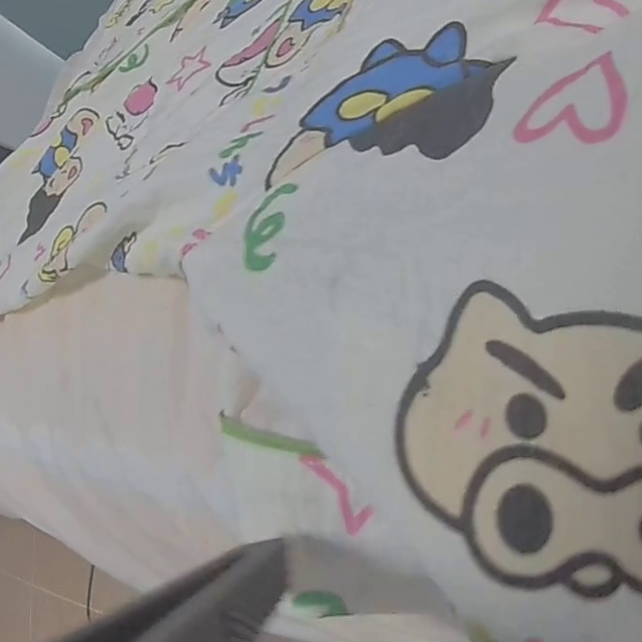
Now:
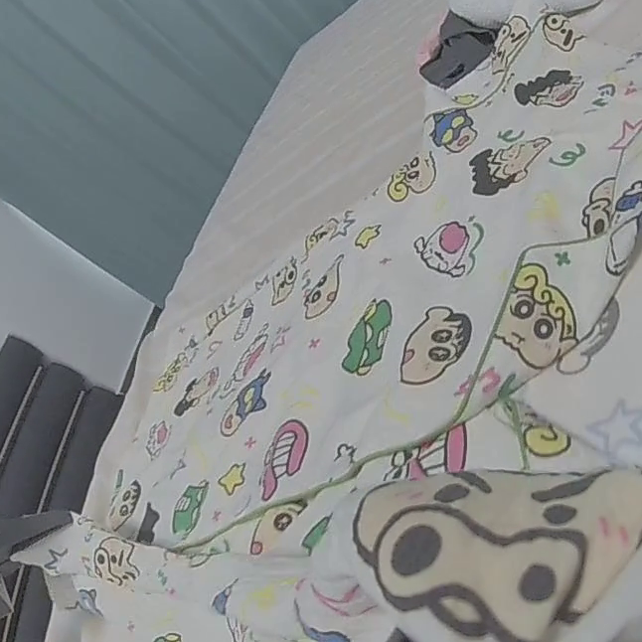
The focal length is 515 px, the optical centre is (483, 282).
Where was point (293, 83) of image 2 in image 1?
out of view
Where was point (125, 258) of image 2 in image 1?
[73, 39]
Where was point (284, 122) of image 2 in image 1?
out of view
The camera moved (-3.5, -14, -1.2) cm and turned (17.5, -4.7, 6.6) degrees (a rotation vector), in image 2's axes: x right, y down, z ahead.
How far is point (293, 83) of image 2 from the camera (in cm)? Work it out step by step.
In image 1: out of view, so can't triangulate
Depth by eye ≈ 102.7 cm
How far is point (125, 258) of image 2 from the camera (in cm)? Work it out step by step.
In image 1: (73, 39)
Lens distortion: too large to triangulate
Depth by eye ≈ 190.6 cm
